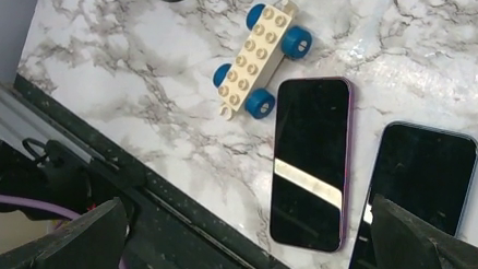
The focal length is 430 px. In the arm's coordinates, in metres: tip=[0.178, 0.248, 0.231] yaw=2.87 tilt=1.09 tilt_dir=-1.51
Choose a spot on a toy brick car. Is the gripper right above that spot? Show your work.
Toy brick car: pixel (275, 36)
Going straight down, the gripper lands at: (407, 206)
Gap right in the picture ≈ -0.096 m
Gap up in the picture ≈ 0.147 m
Picture right, in the arm's axes = (cos(yaw), sin(yaw)) = (cos(2.87), sin(2.87)) = (-0.963, 0.268)
Picture up, in the arm's axes = (-sin(yaw), cos(yaw)) = (-0.268, -0.963)
Move = gap right · picture right + gap up · picture up = -0.096 · (-0.963, 0.268) + 0.147 · (-0.268, -0.963) = (0.053, -0.167) m
New position = tip + move = (0.178, 0.248) + (0.053, -0.167) = (0.231, 0.081) m
Distance to move = √(0.053² + (-0.167)²) = 0.175 m
Lined up (within 0.02 m)? 0.175 ≥ 0.02, so no
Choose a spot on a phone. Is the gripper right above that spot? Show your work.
Phone: pixel (313, 107)
Going straight down, the gripper lands at: (407, 206)
Gap right in the picture ≈ -0.071 m
Gap up in the picture ≈ 0.085 m
Picture right, in the arm's axes = (cos(yaw), sin(yaw)) = (cos(2.87), sin(2.87)) = (-0.963, 0.268)
Picture up, in the arm's axes = (-sin(yaw), cos(yaw)) = (-0.268, -0.963)
Move = gap right · picture right + gap up · picture up = -0.071 · (-0.963, 0.268) + 0.085 · (-0.268, -0.963) = (0.046, -0.101) m
New position = tip + move = (0.178, 0.248) + (0.046, -0.101) = (0.224, 0.147) m
Distance to move = √(0.046² + (-0.101)²) = 0.111 m
Lined up (within 0.02 m)? 0.111 ≥ 0.02, so no
